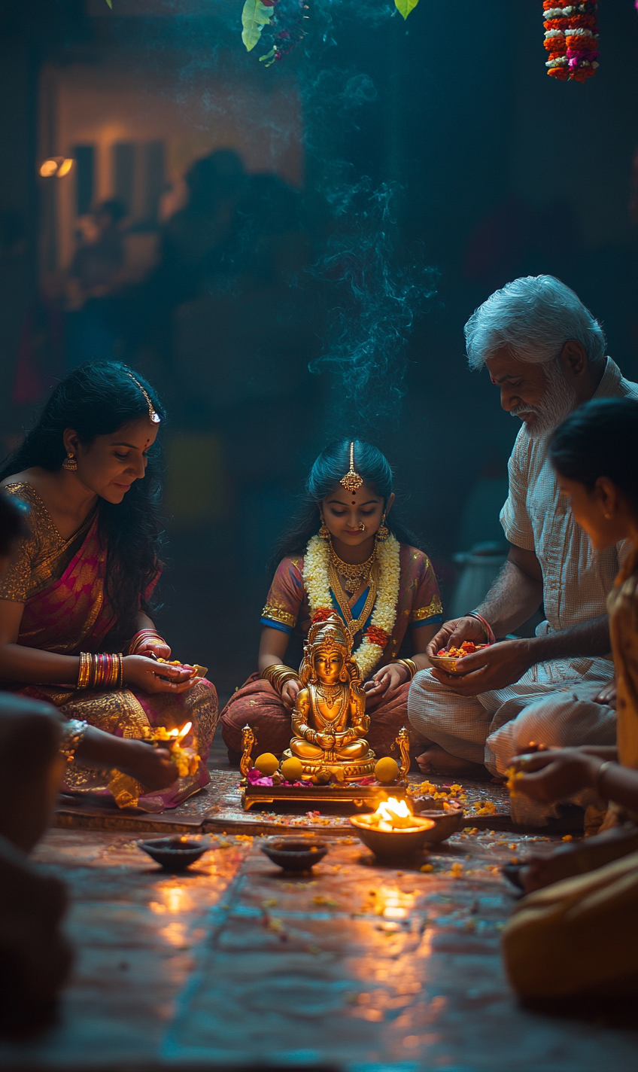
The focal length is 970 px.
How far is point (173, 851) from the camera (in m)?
3.371
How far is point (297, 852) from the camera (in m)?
3.385
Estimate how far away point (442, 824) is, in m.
3.771
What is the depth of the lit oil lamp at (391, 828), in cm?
360.0
